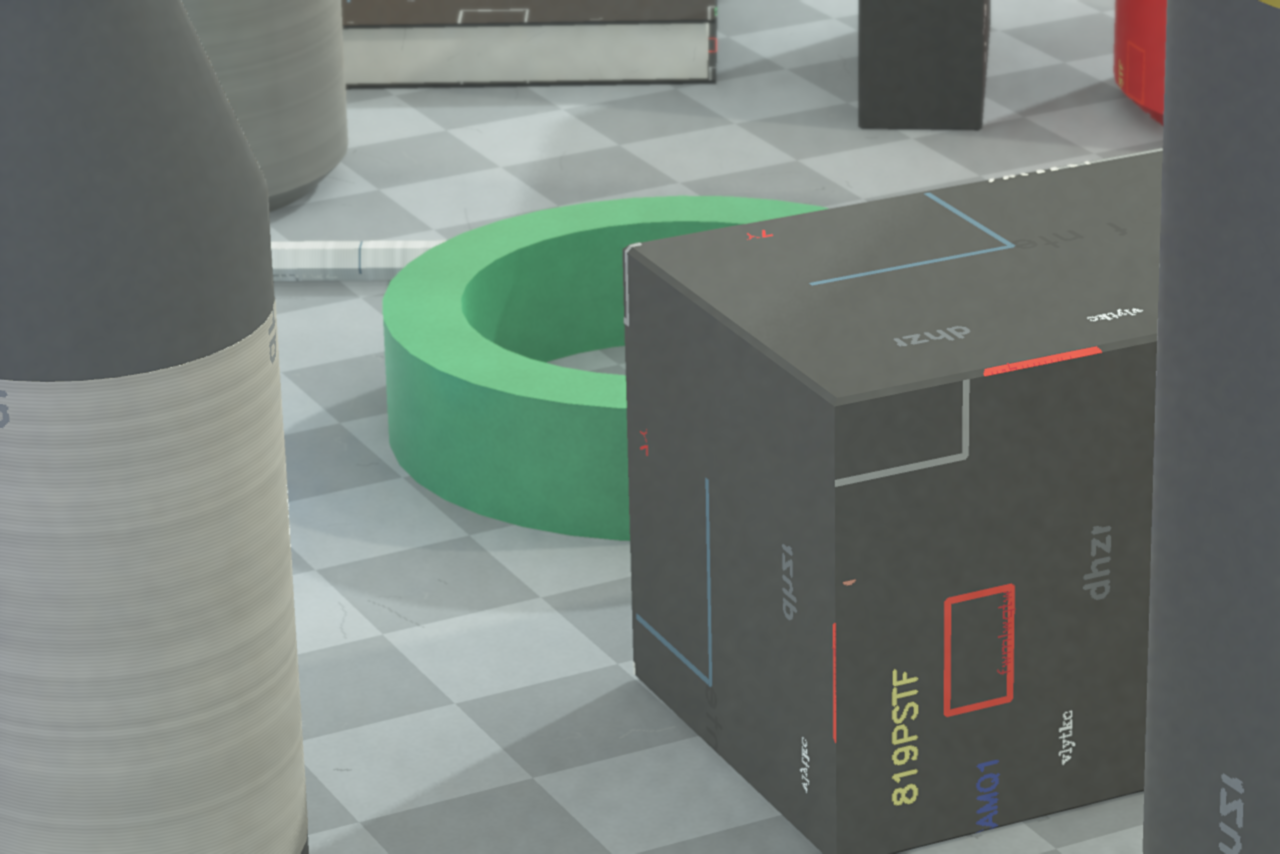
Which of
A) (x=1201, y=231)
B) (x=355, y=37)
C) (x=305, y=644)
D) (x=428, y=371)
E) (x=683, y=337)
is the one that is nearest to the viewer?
(x=1201, y=231)

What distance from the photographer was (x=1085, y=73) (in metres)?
0.897

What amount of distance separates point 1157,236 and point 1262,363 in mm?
164

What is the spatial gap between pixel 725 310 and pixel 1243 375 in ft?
0.478

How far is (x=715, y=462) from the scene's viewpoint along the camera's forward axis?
1.904ft

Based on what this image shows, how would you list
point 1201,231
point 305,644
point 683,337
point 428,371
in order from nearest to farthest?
point 1201,231 < point 683,337 < point 305,644 < point 428,371

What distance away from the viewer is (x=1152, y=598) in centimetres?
47.3

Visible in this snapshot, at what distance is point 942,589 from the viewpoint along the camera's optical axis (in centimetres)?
55.8

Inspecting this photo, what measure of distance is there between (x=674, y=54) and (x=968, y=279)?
1.059 ft

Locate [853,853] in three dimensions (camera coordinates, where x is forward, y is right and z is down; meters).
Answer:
(0.568, 0.030, 0.060)

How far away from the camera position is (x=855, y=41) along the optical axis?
922mm

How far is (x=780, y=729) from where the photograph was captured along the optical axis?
577 millimetres

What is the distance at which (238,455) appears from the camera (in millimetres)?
513

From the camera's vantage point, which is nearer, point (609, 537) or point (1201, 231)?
point (1201, 231)

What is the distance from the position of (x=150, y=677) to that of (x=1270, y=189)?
0.167 meters

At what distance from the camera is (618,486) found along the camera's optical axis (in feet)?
2.194

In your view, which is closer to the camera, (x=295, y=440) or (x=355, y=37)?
(x=295, y=440)

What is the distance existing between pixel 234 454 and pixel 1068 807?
142 mm

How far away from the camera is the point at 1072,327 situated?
56.2 cm

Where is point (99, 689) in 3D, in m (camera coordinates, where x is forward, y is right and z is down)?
(0.514, -0.069, 0.033)

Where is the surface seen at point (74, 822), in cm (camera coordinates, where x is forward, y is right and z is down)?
(52.2, -7.3, 5.1)

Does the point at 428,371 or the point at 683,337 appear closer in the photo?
the point at 683,337

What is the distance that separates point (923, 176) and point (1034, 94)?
0.194ft
